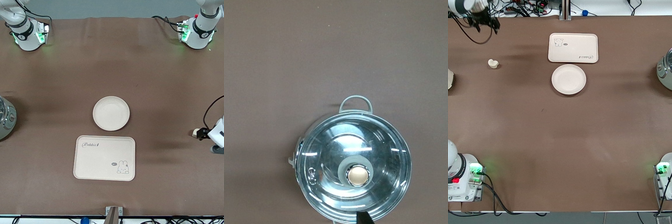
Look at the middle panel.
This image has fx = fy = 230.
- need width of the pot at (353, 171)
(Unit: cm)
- 23.8 cm
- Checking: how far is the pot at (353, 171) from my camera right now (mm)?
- 418 mm
